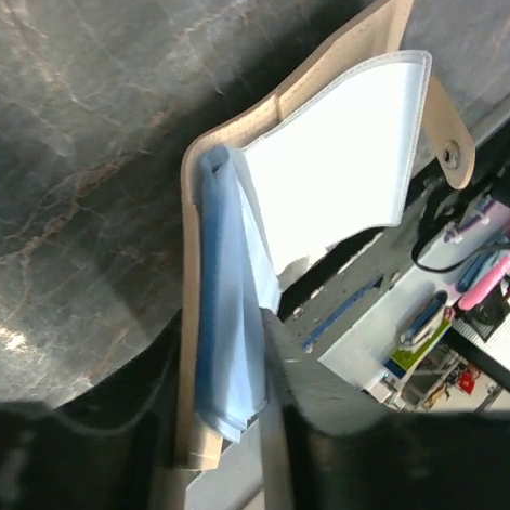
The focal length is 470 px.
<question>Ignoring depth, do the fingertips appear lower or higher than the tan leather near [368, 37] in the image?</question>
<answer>Lower</answer>
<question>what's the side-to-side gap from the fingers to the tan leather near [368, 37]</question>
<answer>Right by 4.4 cm</answer>
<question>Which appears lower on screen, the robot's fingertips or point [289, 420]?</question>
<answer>Point [289, 420]</answer>
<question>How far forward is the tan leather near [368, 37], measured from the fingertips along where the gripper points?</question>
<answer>Approximately 6.1 cm</answer>
